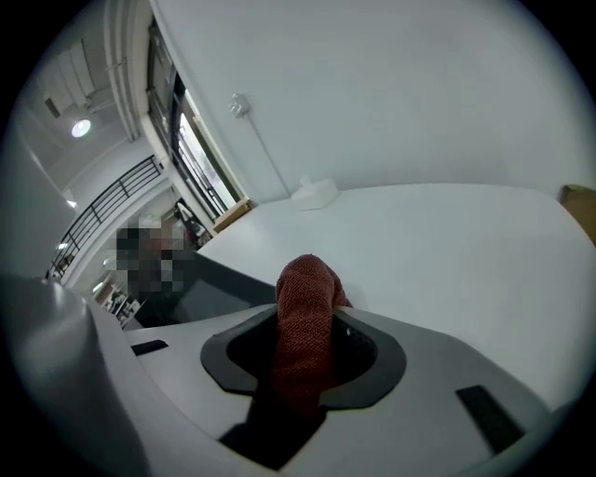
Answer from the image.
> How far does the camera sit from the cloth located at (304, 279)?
Its depth is about 90 mm.
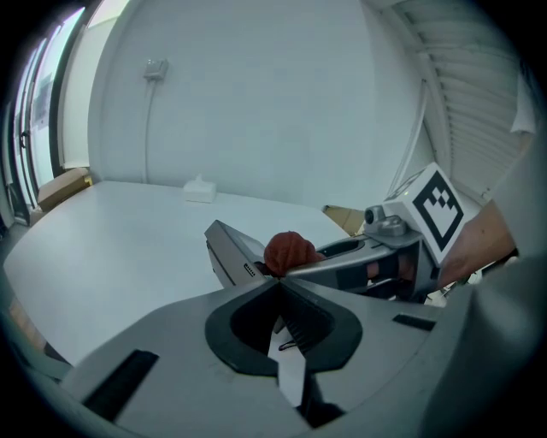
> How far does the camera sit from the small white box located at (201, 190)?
Its depth is about 383 mm.
